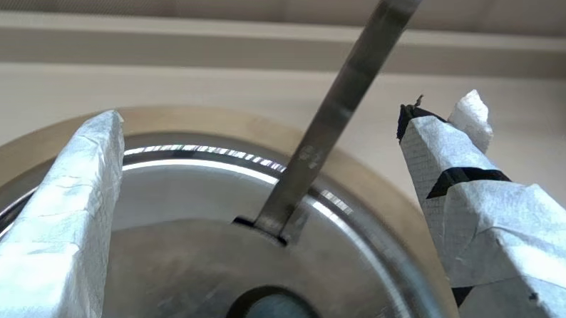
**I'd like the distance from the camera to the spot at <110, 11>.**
Its depth is about 28.6 centimetres.

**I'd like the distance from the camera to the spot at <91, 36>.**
Its depth is about 27.2 centimetres.

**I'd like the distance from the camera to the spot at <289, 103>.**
Its depth is about 31.3 centimetres.

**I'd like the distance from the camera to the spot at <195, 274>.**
Its depth is about 22.0 centimetres.

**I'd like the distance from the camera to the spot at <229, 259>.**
Its depth is about 22.9 centimetres.

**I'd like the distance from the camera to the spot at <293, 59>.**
Its depth is about 31.7 centimetres.

